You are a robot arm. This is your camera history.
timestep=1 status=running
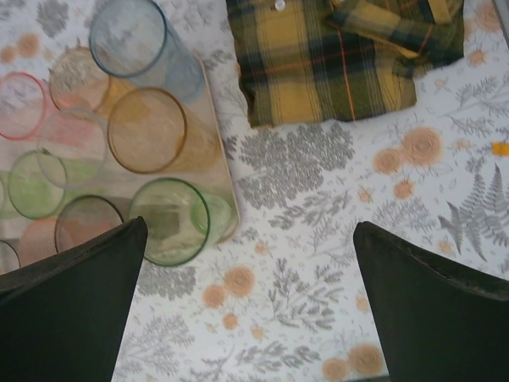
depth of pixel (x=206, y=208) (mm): 300
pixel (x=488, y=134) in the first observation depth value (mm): 382
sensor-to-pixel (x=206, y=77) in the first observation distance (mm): 442
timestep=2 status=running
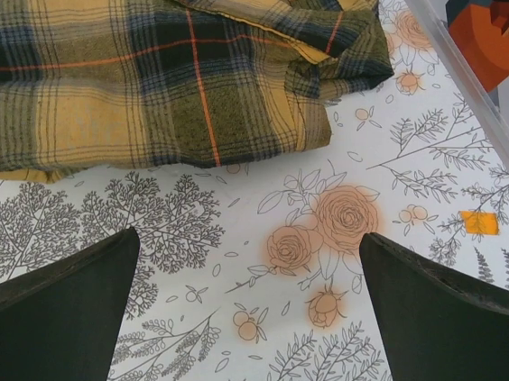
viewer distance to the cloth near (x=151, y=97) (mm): 218
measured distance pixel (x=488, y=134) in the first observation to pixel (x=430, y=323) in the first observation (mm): 385
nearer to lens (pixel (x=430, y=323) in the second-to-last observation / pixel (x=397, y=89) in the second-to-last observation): pixel (x=430, y=323) in the second-to-last observation
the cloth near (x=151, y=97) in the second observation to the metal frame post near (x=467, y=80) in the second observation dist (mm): 242
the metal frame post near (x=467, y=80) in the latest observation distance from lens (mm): 280
